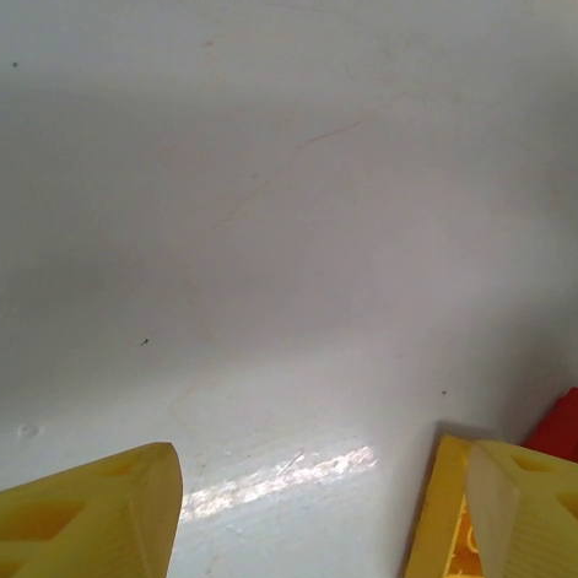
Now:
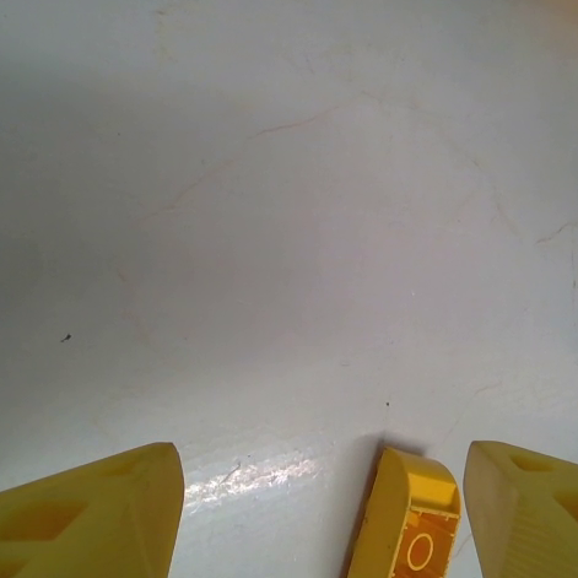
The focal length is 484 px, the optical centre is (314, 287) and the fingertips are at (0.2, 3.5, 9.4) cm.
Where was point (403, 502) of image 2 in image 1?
[460, 487]
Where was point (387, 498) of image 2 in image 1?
[445, 484]
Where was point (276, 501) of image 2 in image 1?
[338, 484]
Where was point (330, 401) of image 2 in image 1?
[387, 391]
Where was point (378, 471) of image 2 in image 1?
[437, 458]
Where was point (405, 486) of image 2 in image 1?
[462, 472]
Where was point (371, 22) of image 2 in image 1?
[408, 22]
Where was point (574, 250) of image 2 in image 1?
out of view
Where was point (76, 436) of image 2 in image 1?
[157, 425]
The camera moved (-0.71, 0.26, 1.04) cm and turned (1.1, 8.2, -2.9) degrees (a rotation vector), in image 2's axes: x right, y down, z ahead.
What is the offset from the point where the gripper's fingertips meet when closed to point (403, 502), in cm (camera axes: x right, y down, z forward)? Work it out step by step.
In image 1: (460, 487)
Lens distortion: small
With the camera's turn undone = (460, 487) rotated by (-1.1, -8.2, 2.9) degrees = (378, 497)
Disparity in x = 378 - 403 = -25 px
Pixels from centre = 378 - 314 = 64 px
Depth = (focal length · move right - pixels from centre · move ahead) / disparity = (484 · (-0.71) - 64 · 1.04) / (-25) = (-343.64 - 66.56) / (-25) = -410.2 / (-25) = 16.4 cm
Right of the camera = (x - centre x) · depth / focal length = (403 - 314) · 16.4 / 484 = 3.0 cm
Down from the camera = (y - centre y) · depth / focal length = (502 - 287) · 16.4 / 484 = 7.3 cm
From the fingertips = (right, down, depth) - fingertips = (3.0, 7.3, 16.4) - (0.2, 3.5, 9.4) = (2.8, 3.8, 7.0) cm
Between the fingers? no
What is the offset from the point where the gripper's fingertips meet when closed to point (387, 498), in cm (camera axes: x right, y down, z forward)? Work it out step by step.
In image 1: (445, 484)
Lens distortion: small
With the camera's turn undone = (445, 484) rotated by (-1.1, -8.2, 2.9) degrees = (364, 494)
Disparity in x = 364 - 387 = -23 px
Pixels from centre = 364 - 314 = 50 px
Depth = (focal length · move right - pixels from centre · move ahead) / disparity = (484 · (-0.71) - 50 · 1.04) / (-23) = (-343.64 - 52) / (-23) = -395.64 / (-23) = 17.2 cm
Right of the camera = (x - centre x) · depth / focal length = (387 - 314) · 17.2 / 484 = 2.6 cm
Down from the camera = (y - centre y) · depth / focal length = (498 - 287) · 17.2 / 484 = 7.5 cm
From the fingertips = (right, down, depth) - fingertips = (2.6, 7.5, 17.2) - (0.2, 3.5, 9.4) = (2.4, 4.0, 7.8) cm
Between the fingers? no
